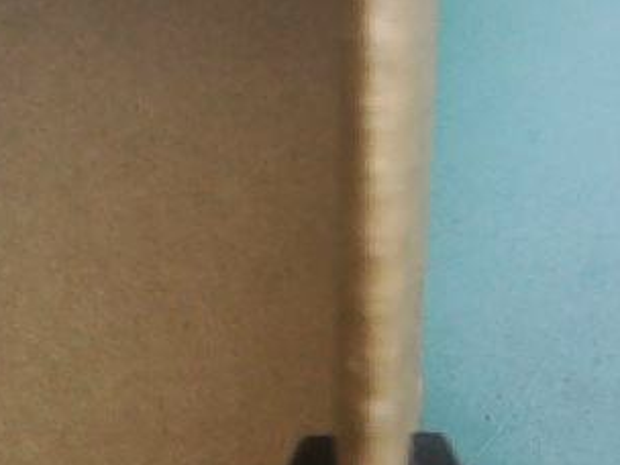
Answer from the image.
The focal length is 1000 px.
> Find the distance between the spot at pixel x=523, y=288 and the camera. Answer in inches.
About 15.8 in
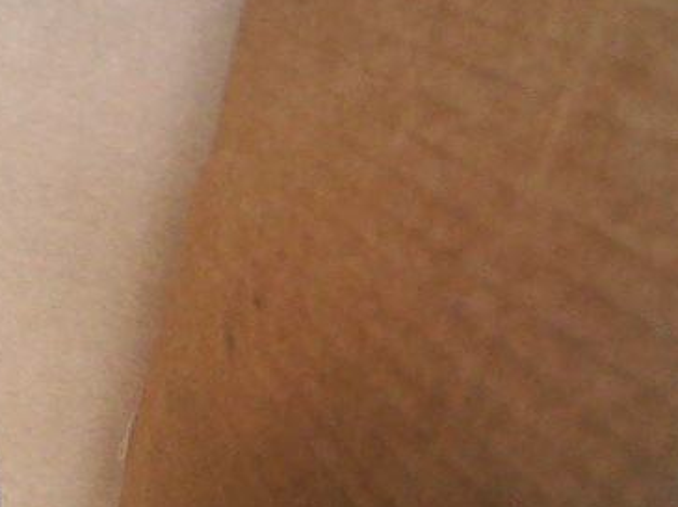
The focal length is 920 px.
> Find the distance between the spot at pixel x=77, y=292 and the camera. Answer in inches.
About 7.0 in
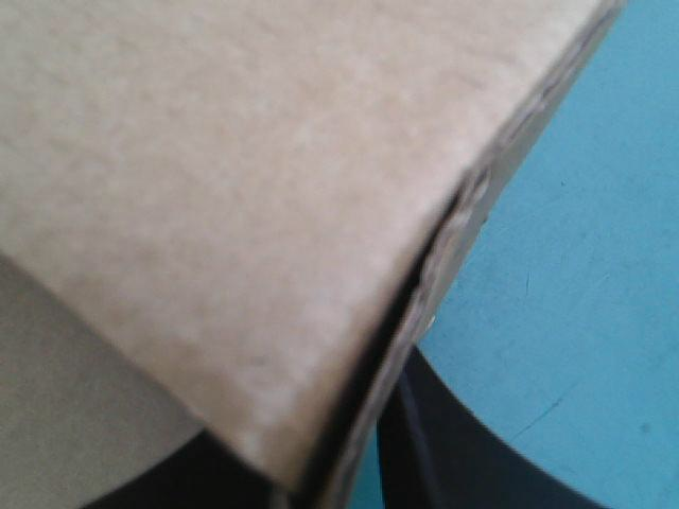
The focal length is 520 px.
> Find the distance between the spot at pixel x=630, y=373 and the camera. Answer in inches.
About 9.1 in
